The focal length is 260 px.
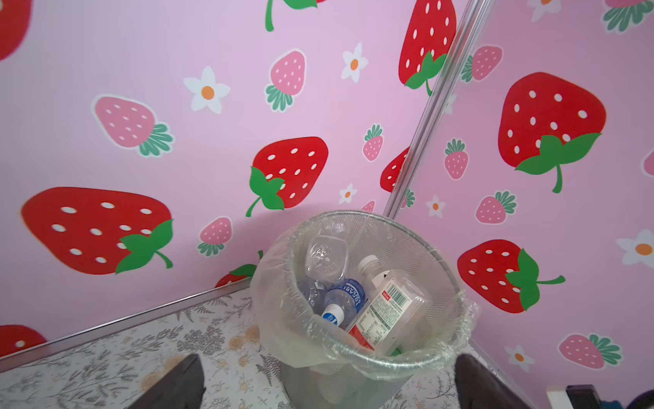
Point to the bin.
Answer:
[332,389]

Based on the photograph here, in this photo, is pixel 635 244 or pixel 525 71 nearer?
pixel 635 244

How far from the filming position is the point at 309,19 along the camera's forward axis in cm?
43.3

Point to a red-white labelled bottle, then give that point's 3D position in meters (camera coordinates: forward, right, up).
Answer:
[388,310], at (0.328, 0.081, -0.130)

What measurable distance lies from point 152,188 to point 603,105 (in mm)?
776

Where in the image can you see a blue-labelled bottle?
(348, 298)

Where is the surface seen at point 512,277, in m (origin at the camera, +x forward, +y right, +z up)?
(0.593, 0.440, -0.163)

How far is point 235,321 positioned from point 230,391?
132mm

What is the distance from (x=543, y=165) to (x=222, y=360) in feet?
2.417

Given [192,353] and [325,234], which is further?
[192,353]

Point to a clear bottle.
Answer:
[327, 255]

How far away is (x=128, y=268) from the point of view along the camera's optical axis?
0.483m

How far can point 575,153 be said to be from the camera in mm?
477

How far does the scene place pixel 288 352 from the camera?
30.3cm

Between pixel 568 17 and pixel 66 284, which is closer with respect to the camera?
pixel 66 284

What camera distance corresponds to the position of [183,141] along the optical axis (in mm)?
427

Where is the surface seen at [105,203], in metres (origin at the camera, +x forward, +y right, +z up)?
(0.412, -0.347, 0.001)

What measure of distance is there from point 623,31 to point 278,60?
0.553 meters

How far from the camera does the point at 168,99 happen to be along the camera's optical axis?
1.273ft

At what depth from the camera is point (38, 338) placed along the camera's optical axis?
1.498 ft

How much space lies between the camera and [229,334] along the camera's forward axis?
0.530 meters
